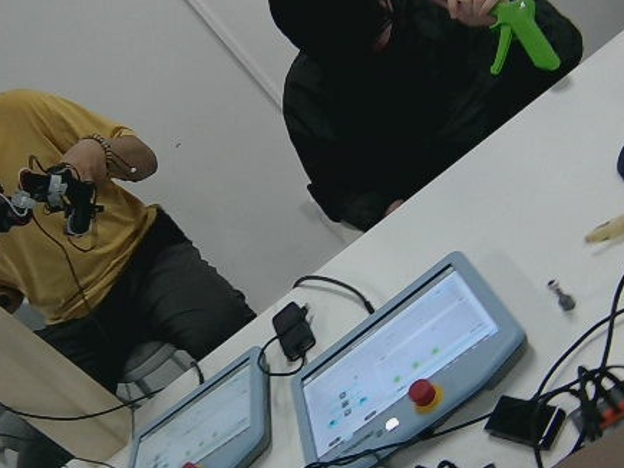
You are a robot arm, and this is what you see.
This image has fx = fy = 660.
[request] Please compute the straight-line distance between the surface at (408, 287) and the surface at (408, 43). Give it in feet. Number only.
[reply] 2.1
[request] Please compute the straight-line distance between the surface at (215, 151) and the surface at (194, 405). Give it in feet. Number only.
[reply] 4.5
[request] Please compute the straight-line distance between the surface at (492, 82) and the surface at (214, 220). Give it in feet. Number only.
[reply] 4.4
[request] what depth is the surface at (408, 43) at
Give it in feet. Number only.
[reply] 4.4
